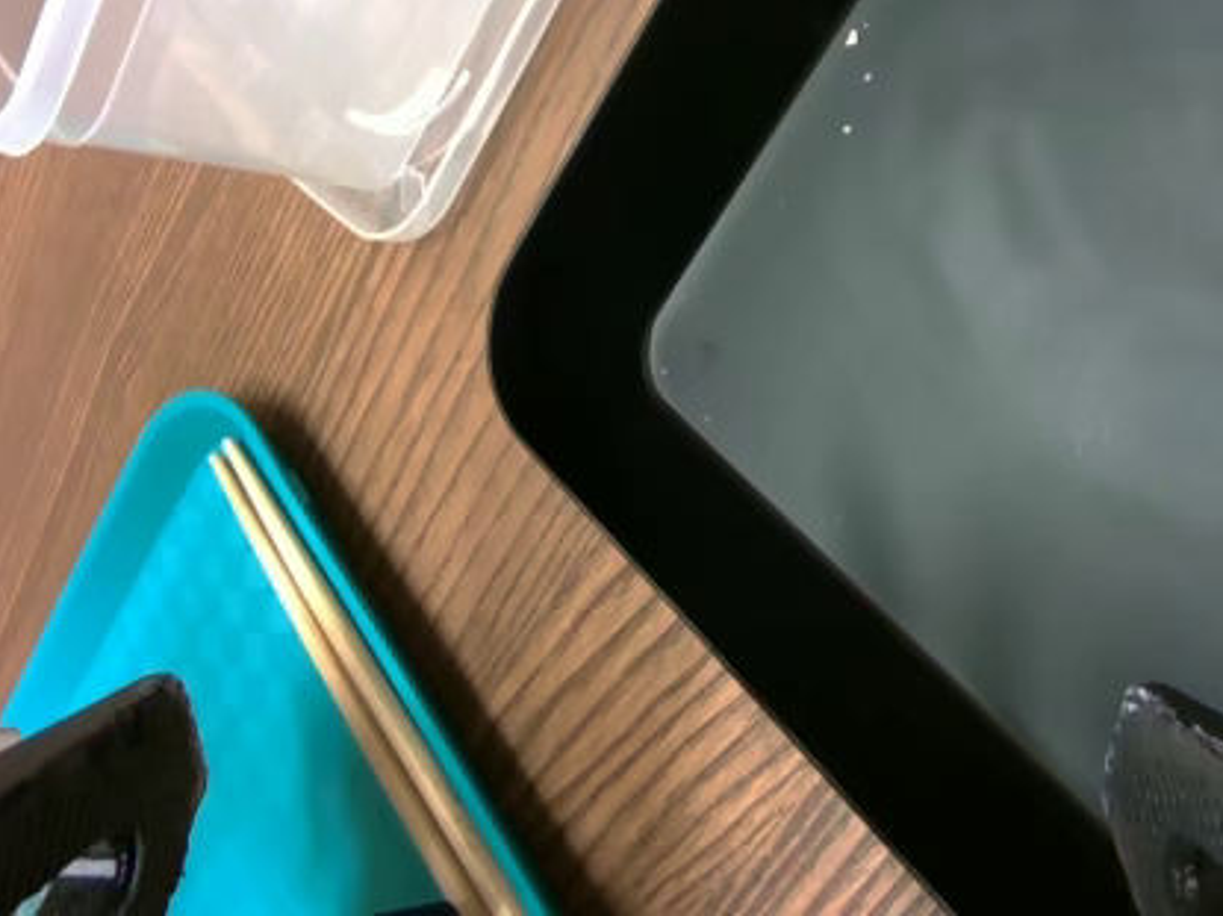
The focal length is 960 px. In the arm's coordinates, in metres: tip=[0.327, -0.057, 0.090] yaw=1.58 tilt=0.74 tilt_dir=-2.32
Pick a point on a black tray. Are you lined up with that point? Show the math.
Black tray: pixel (1130, 298)
Where the gripper would land, going straight down: (948, 594)
Error right in the image ≈ 0.031 m
Error up in the image ≈ 0.054 m
Image right, in the arm's axes = (cos(yaw), sin(yaw)) = (cos(1.58), sin(1.58)) = (-0.009, 1.000)
Image up, in the arm's axes = (-sin(yaw), cos(yaw)) = (-1.000, -0.009)
Move = error right × image right + error up × image up = 0.031 × (-0.009, 1.000) + 0.054 × (-1.000, -0.009) = (-0.054, 0.031) m
New position = tip + move = (0.327, -0.057) + (-0.054, 0.031) = (0.273, -0.026) m
Length of the move = √((-0.054)² + 0.031²) = 0.062 m
Lined up (within 0.02 m)? 0.062 ≥ 0.02, so no
